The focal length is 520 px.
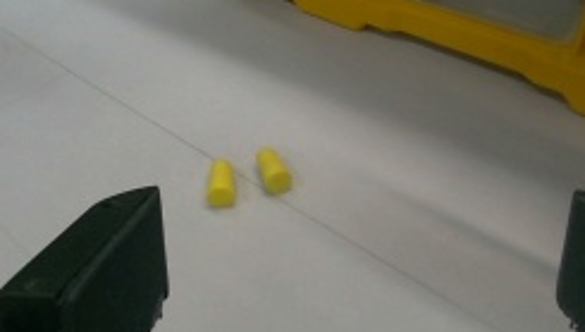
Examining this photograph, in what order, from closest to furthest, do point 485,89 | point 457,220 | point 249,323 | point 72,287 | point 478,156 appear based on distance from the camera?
1. point 72,287
2. point 249,323
3. point 457,220
4. point 478,156
5. point 485,89

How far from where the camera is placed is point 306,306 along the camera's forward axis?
0.198 m

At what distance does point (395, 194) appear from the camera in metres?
0.233

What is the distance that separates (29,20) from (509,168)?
14.00 inches

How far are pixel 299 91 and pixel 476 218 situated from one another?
0.127 meters

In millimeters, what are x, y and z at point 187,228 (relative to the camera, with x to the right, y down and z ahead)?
(-47, 28, 235)

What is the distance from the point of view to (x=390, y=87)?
0.291m

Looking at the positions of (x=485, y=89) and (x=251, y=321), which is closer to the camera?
(x=251, y=321)

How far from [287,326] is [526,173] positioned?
0.423 feet

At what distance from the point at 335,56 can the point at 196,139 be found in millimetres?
102

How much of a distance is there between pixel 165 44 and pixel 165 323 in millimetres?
211

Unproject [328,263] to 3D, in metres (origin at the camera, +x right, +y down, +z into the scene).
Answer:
(0.015, 0.040, 0.211)

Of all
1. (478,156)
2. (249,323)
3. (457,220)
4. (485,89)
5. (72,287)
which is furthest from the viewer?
(485,89)

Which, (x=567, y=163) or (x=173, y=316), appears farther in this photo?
(x=567, y=163)

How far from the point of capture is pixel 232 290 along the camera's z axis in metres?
0.208

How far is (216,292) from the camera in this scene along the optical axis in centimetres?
20.9

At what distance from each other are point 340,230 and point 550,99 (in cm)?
13.7

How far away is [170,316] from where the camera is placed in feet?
0.666

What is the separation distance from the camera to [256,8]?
0.375 meters

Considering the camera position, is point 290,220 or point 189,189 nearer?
point 290,220

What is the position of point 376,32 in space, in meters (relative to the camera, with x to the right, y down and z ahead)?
(0.054, -0.085, 0.333)

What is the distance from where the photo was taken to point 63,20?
39.5 cm

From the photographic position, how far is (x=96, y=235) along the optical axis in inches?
3.10
